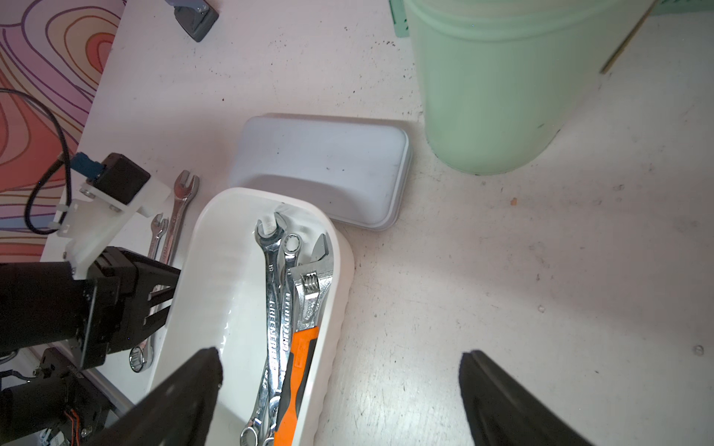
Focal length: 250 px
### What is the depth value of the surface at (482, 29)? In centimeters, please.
9.5 centimeters

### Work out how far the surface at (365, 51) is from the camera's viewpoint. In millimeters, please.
292 millimeters

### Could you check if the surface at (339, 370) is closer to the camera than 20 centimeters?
No

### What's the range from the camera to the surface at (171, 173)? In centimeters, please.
39.2 centimeters

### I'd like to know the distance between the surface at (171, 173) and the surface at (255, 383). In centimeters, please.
31.9 centimeters

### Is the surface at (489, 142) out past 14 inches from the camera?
No

